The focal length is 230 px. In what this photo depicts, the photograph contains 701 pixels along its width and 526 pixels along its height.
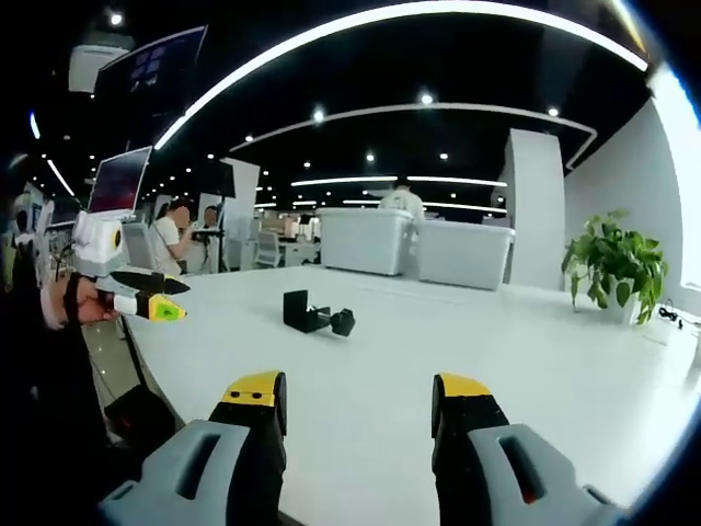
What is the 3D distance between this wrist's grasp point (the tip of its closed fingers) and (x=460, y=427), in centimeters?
7.3

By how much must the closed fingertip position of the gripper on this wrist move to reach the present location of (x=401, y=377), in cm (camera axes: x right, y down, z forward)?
(3.2, 6.5, 9.4)

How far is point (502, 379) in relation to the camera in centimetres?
20.3

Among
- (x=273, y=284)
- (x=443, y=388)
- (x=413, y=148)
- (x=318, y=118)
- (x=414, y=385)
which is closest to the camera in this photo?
(x=443, y=388)

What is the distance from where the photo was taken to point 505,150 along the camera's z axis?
8.878 feet

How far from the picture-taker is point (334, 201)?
16.751 ft

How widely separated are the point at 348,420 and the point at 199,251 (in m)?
2.21

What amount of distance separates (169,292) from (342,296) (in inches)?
15.71

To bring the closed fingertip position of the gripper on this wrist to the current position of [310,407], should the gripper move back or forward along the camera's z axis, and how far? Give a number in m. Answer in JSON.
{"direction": "forward", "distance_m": 0.034}

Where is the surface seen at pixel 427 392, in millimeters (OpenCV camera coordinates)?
(65, 124, 193)

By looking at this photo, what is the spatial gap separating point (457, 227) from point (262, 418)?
864 mm

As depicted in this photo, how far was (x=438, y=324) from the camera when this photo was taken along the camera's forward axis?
1.309ft

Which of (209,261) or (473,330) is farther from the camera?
(209,261)

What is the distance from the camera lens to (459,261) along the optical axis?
0.83 metres

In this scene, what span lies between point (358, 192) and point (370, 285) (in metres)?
4.65

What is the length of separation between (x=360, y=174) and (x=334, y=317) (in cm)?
497.6

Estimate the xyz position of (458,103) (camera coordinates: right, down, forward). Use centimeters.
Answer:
(125.0, -204.7, 222.9)

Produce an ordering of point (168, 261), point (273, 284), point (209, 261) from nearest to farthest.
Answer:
1. point (273, 284)
2. point (168, 261)
3. point (209, 261)

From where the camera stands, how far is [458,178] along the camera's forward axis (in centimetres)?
460.5

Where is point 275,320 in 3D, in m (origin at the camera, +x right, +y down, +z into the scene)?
(-0.139, 0.092, 0.354)

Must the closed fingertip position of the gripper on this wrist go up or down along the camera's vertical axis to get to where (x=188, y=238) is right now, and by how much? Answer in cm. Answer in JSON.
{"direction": "up", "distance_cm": 25.4}

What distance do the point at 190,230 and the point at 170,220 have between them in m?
0.22

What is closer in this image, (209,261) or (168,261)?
(168,261)

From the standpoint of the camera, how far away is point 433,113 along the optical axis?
2.83 meters

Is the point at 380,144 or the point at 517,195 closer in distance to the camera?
the point at 517,195

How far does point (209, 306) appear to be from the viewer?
1.209ft

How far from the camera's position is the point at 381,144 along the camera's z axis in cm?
406.4
